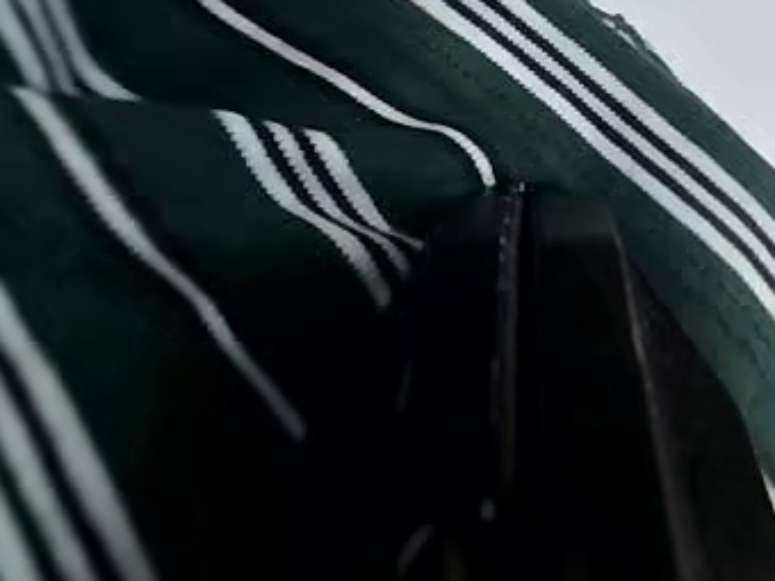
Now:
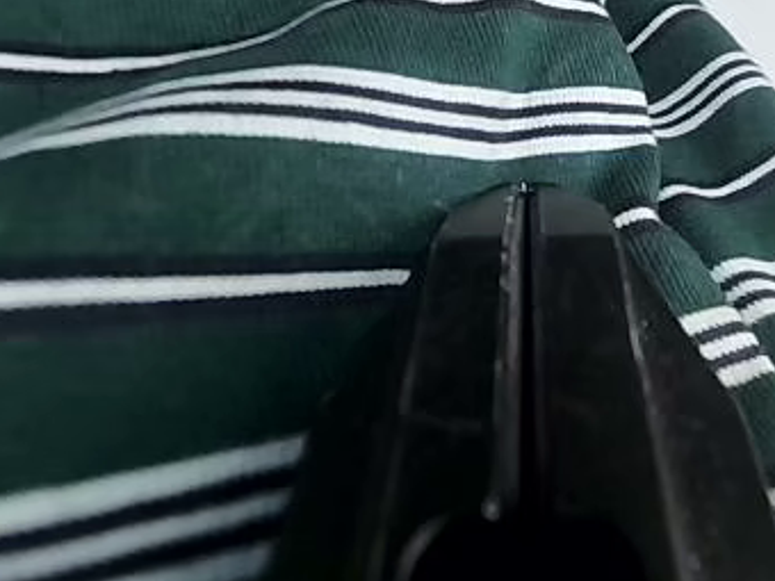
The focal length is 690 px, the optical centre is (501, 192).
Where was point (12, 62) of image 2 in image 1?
out of view
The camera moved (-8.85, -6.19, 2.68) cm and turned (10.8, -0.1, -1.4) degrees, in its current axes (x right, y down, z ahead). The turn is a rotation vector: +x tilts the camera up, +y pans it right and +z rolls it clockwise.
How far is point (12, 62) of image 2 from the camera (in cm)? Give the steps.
In image 1: out of view, so can't triangulate
Estimated depth ≈ 10.3 cm
